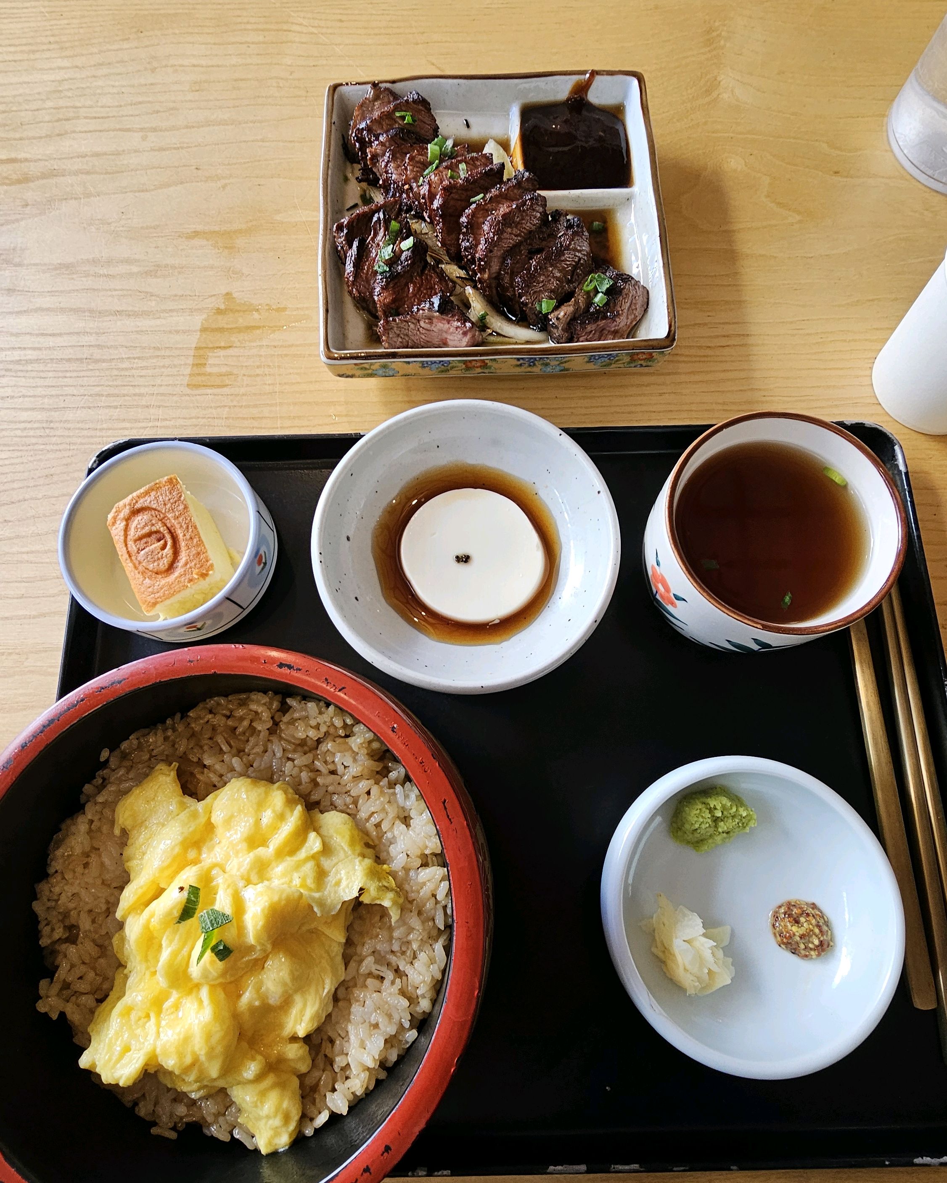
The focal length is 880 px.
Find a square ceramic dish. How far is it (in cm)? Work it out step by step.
Position in the image: (501, 123)
Endpoints: (320, 254), (661, 201)
Apparent size = sqrt((661 - 320)^2 + (254 - 201)^2) = 345 px
Actual size: about 15.9 cm
Depth = focal length * actual size / apparent size = 880 * 15.9 / 345 = 40.6 cm
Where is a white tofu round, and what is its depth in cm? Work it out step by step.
Position in the image: (472, 556)
Endpoints: (405, 528), (541, 585)
Apparent size = sqrt((541 - 405)^2 + (585 - 528)^2) = 147 px
Actual size: about 6.1 cm
Depth = focal length * actual size / apparent size = 880 * 6.1 / 147 = 36.5 cm
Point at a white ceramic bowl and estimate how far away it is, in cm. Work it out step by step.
Position in the image: (744, 898)
Endpoints: (675, 770), (836, 1059)
Apparent size = sqrt((836 - 675)^2 + (1059 - 770)^2) = 331 px
Actual size: about 11.6 cm
Depth = focal length * actual size / apparent size = 880 * 11.6 / 331 = 30.8 cm
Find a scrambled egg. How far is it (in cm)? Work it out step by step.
Position in the image: (243, 956)
Endpoints: (200, 1094), (260, 782)
Apparent size = sqrt((260 - 200)^2 + (1094 - 782)^2) = 318 px
Actual size: about 10.5 cm
Depth = focal length * actual size / apparent size = 880 * 10.5 / 318 = 29.1 cm
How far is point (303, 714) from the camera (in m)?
0.320
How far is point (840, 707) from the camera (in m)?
0.354
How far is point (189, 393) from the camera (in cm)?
40.8
